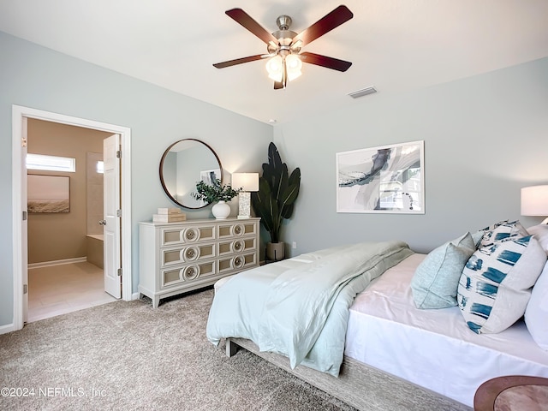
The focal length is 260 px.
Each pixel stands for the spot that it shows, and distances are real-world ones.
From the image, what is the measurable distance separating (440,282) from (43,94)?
11.7ft

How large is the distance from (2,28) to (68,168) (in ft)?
11.5

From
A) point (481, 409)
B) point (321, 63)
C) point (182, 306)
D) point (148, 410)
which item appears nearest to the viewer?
point (481, 409)

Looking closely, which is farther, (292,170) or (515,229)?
(292,170)

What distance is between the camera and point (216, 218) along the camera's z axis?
3.74m

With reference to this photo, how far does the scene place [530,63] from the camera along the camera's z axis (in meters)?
2.74

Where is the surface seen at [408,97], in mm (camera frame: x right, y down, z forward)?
(1805, -1450, 3471)

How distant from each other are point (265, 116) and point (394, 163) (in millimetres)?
2212

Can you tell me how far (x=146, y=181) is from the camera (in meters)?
3.22

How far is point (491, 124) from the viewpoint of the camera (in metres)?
2.96

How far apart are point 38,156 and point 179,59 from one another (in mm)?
3998

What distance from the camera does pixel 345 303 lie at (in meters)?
1.37

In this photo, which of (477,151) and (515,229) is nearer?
(515,229)

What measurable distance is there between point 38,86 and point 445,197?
4.56m

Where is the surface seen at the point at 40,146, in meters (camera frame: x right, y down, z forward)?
(-4.30, -1.08, 4.78)

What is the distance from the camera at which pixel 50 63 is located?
2521mm

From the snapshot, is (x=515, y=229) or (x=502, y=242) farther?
(x=515, y=229)

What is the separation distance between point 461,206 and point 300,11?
281 cm

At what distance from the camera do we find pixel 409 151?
3.47m

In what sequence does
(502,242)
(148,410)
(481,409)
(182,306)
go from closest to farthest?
1. (481,409)
2. (502,242)
3. (148,410)
4. (182,306)

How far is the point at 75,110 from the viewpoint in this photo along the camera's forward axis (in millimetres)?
2662

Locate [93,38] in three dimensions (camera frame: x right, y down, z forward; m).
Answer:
(-1.64, -1.51, 2.35)

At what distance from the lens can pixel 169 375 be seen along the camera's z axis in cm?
172
